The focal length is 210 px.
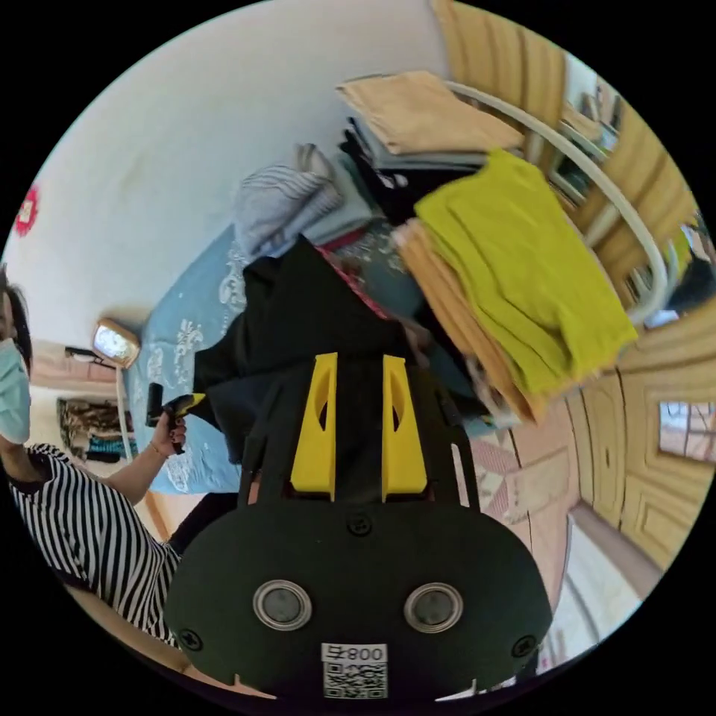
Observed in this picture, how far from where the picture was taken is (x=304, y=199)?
32.4cm

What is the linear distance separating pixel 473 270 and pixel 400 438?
253mm

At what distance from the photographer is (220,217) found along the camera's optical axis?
1.878 ft

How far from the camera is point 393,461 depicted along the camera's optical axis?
0.066 metres

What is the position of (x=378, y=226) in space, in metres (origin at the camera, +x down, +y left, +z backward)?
(-0.342, -0.040, -0.455)

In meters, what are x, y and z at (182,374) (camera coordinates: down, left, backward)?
(0.037, 0.705, -0.645)

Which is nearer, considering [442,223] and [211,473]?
[442,223]

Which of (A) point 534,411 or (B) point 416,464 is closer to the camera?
(B) point 416,464

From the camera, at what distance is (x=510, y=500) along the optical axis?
703 mm

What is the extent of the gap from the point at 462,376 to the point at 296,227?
17.82 inches

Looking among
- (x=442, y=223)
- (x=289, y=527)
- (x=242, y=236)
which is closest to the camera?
(x=289, y=527)

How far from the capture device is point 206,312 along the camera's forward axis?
2.014 ft

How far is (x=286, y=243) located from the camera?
0.406m

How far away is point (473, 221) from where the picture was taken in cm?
22.8

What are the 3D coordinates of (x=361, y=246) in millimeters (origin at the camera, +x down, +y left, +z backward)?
(-285, 3, -462)

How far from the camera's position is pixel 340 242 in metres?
0.456

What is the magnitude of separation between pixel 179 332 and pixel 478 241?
1.013 meters

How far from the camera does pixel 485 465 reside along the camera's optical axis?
0.766 m

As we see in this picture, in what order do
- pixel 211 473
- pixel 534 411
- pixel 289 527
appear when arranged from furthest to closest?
pixel 211 473 > pixel 534 411 > pixel 289 527

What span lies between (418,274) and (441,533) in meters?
0.324

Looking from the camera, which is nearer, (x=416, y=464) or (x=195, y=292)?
(x=416, y=464)

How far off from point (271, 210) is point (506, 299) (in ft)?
1.413

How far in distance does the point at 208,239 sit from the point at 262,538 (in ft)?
3.307
